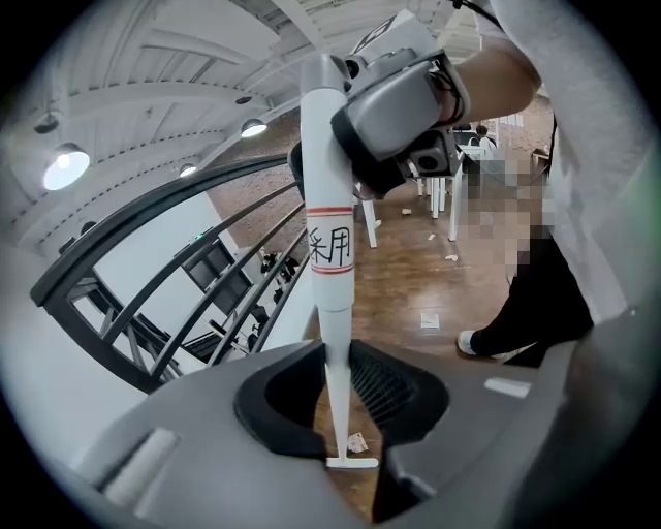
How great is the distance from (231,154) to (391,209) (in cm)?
532.8

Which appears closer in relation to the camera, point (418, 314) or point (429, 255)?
point (418, 314)

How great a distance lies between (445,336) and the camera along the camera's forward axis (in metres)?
0.683

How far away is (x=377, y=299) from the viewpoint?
1026mm

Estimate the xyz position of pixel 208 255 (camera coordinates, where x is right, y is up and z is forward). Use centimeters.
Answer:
(-515.1, 23.0, 540.7)

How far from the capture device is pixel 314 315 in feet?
3.520

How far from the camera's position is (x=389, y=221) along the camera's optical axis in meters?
1.867

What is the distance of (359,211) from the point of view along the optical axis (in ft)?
7.904

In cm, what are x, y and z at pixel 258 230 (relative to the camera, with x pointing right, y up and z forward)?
(-296.0, 120.2, 576.5)

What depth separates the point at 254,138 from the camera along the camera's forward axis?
11.839 feet

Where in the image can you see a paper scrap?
(357, 442)

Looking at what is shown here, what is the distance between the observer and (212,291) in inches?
20.39

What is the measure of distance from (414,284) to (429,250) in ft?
1.430

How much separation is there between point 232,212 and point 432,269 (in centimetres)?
675.8

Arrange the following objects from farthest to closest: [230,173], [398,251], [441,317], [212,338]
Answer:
1. [212,338]
2. [398,251]
3. [441,317]
4. [230,173]

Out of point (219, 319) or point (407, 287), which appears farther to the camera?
point (219, 319)

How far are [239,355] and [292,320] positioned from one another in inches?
160.60

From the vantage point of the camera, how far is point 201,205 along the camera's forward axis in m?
4.805
